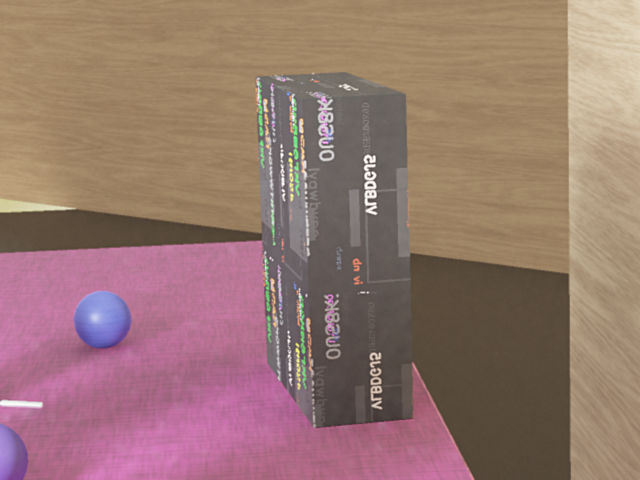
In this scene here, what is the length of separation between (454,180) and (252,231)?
0.766 m

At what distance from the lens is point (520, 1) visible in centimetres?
420.1

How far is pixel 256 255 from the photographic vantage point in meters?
1.485

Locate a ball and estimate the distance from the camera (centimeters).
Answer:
(102, 319), 115.5 centimeters

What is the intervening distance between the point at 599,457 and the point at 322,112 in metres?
0.669

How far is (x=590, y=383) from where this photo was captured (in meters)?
1.527

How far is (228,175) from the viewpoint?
4974 millimetres

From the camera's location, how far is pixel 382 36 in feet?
14.790

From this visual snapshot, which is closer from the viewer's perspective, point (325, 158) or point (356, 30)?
point (325, 158)

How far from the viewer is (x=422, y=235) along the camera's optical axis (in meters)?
4.528

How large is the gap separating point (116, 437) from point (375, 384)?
0.152 meters

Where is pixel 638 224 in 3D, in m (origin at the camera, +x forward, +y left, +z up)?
(1.335, -0.251, 0.012)

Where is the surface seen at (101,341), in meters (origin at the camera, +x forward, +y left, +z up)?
(1.161, 0.150, -0.069)

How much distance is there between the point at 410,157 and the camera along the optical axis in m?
4.512

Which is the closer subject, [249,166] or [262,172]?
[262,172]

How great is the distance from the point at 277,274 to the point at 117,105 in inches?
167.42

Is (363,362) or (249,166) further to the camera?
(249,166)

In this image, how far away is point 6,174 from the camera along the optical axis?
5.664 m
